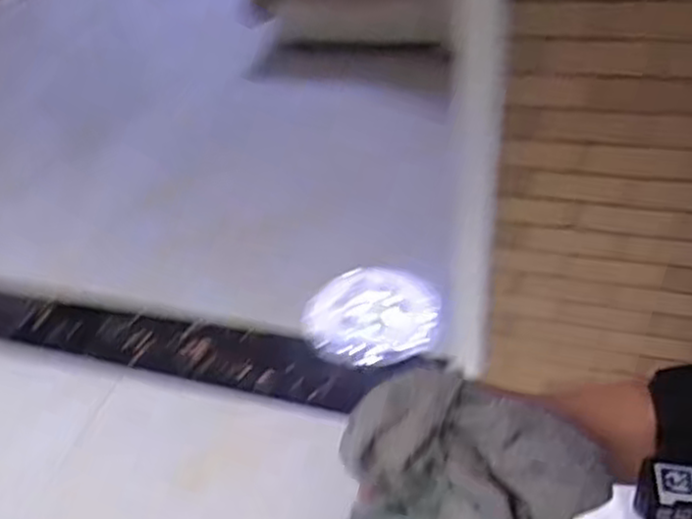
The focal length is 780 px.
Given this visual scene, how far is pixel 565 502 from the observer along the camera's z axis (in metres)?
0.409

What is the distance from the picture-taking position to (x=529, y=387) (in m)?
1.443

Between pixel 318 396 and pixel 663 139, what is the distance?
3.112 ft

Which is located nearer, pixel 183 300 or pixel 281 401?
pixel 281 401

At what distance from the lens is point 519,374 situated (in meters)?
1.440

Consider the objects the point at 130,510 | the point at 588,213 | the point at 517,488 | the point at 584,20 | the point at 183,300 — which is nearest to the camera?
the point at 517,488

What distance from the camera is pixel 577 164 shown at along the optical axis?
119.3cm

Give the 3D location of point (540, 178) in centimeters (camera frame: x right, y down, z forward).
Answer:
(28.6, -11.5, 121.6)

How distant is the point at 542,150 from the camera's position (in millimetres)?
1187

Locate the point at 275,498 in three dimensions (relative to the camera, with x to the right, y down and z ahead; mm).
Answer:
(-151, 511, 1600)

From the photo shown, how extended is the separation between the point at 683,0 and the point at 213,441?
47.72 inches

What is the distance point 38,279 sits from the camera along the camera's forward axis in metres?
2.554

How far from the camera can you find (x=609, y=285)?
1.301 metres

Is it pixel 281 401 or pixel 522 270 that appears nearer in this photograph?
pixel 522 270

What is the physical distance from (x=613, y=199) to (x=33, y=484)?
55.44 inches

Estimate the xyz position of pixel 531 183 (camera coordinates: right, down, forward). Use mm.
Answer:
(276, -108, 1226)

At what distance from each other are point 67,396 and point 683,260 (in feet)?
4.587

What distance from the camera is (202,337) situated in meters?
1.906

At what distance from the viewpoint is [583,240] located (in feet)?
4.161

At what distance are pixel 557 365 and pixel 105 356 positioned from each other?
1.120 metres

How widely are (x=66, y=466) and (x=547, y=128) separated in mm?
1308

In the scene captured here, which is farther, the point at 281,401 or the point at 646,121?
the point at 281,401

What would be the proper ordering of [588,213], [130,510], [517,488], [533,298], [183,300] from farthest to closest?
[183,300] > [130,510] > [533,298] > [588,213] > [517,488]
